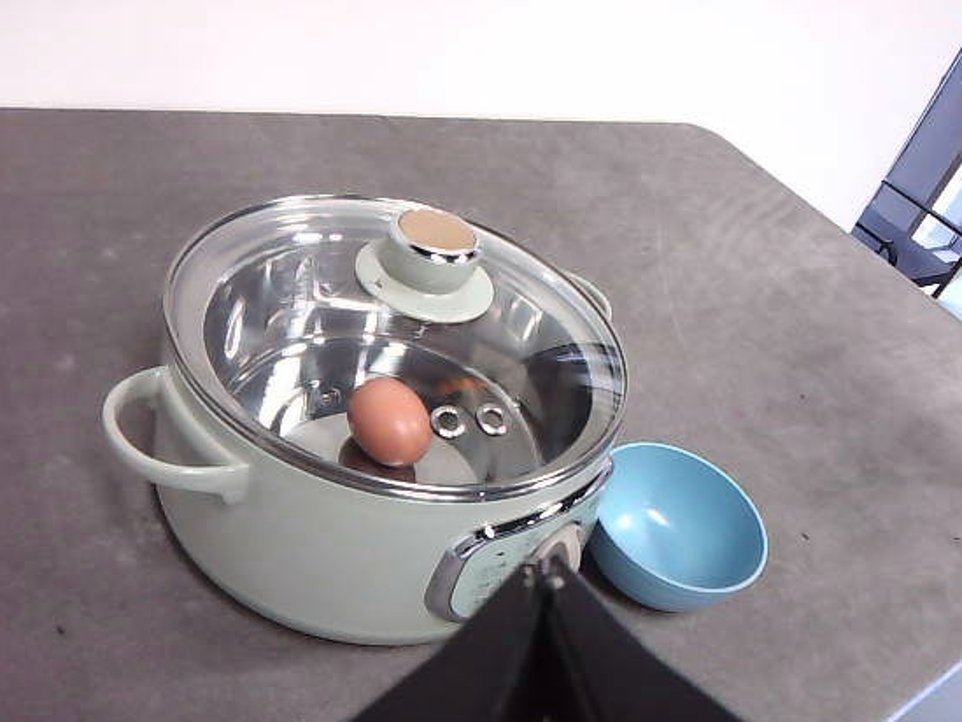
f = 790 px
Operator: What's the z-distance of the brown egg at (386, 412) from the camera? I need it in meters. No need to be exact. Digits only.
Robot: 0.44
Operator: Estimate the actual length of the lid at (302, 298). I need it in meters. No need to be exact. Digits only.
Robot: 0.23
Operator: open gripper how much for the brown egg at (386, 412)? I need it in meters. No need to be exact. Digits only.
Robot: 0.05
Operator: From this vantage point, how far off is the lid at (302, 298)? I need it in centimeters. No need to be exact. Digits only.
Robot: 47
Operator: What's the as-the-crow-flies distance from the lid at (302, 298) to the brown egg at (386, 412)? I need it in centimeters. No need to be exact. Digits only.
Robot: 9
